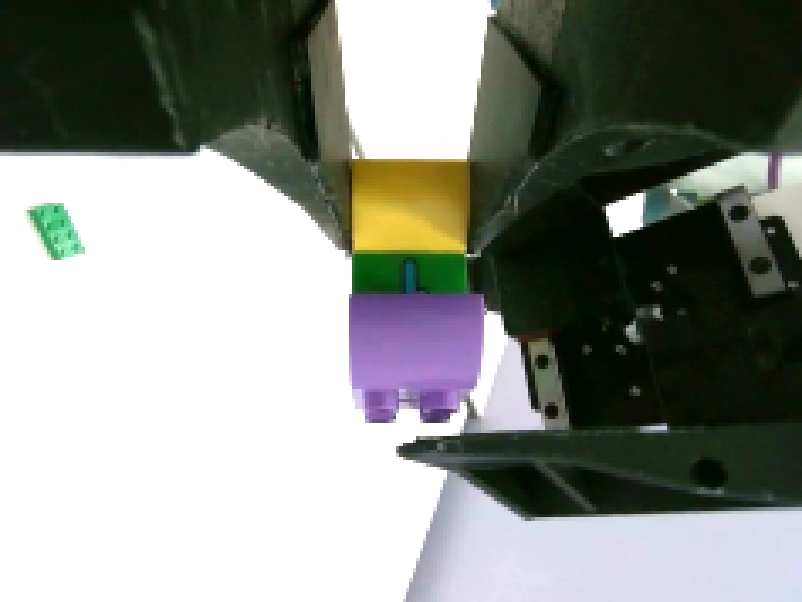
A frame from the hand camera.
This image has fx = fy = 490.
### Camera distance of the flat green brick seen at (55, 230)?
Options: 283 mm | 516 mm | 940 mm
283 mm

